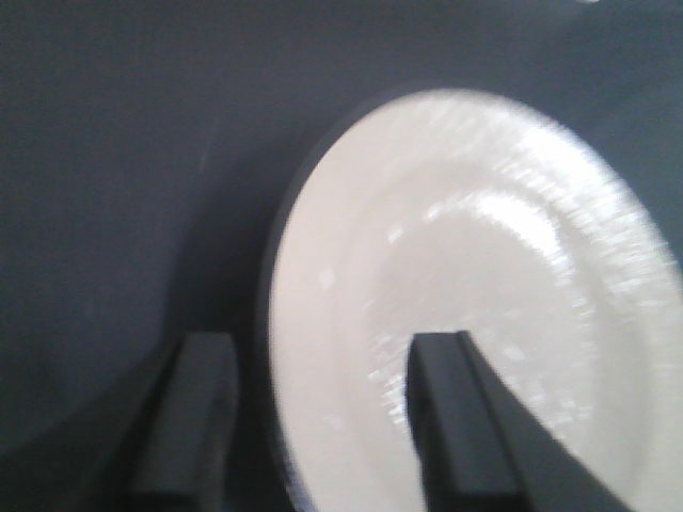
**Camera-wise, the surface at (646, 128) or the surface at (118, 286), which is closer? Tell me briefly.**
Should be the surface at (118, 286).

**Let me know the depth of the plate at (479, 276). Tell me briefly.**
Roughly 23.4cm from the viewpoint.

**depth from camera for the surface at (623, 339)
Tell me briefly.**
24.6cm.

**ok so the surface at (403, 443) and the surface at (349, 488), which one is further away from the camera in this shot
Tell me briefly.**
That would be the surface at (403, 443).

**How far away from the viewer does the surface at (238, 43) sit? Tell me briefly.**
It's roughly 27.9cm from the lens.

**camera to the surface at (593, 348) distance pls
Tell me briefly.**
The camera is 24.4cm from the surface at (593, 348).

